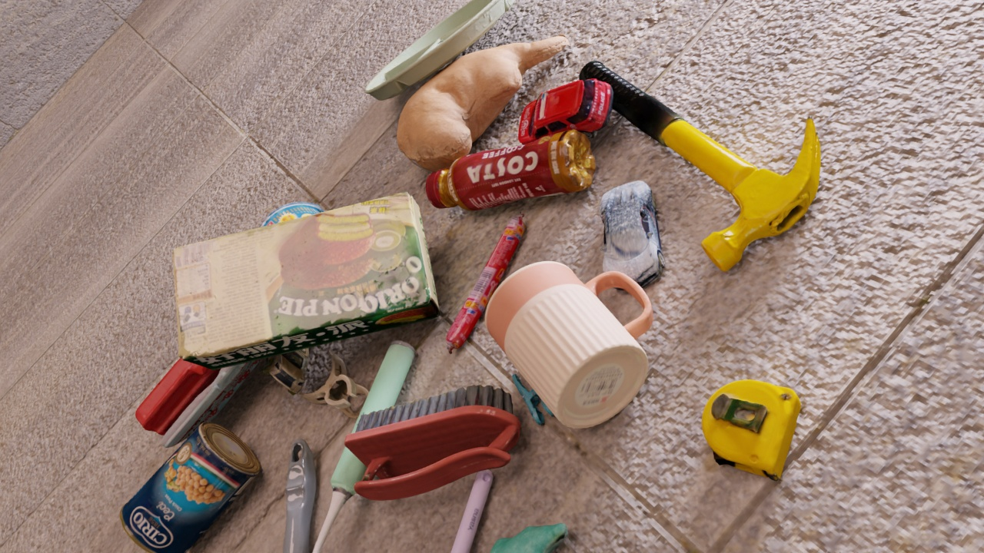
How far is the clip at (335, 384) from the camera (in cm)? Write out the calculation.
Edge pixels: (332, 355), (353, 417)
Actual size across the view: about 6.4 cm
Size in the image = sqrt((353 - 332)^2 + (417 - 355)^2) = 65 px
Focal length: about 710 px
Distance from the camera = focal length * actual size / size in the image = 710 * 6.4 / 65 = 69.9 cm
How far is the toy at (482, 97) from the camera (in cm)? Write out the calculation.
Edge pixels: (556, 36), (432, 170)
Actual size across the view: about 20.7 cm
Size in the image = sqrt((556 - 432)^2 + (170 - 36)^2) = 183 px
Distance from the camera = focal length * actual size / size in the image = 710 * 20.7 / 183 = 80.3 cm
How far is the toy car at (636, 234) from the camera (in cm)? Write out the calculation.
Edge pixels: (638, 181), (643, 288)
Actual size across the view: about 9.0 cm
Size in the image = sqrt((643 - 638)^2 + (288 - 181)^2) = 107 px
Distance from the camera = focal length * actual size / size in the image = 710 * 9.0 / 107 = 59.7 cm
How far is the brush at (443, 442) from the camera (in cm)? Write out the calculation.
Edge pixels: (361, 461), (519, 419)
Actual size across the view: about 12.9 cm
Size in the image = sqrt((519 - 361)^2 + (461 - 419)^2) = 163 px
Distance from the camera = focal length * actual size / size in the image = 710 * 12.9 / 163 = 56.2 cm
